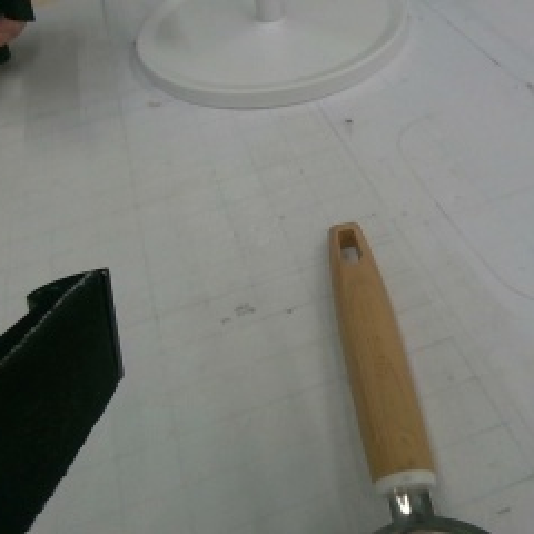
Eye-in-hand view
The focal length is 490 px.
Edge to edge, the wooden handle spans two centimetres.
The wooden handle sits eighteen centimetres from the camera.
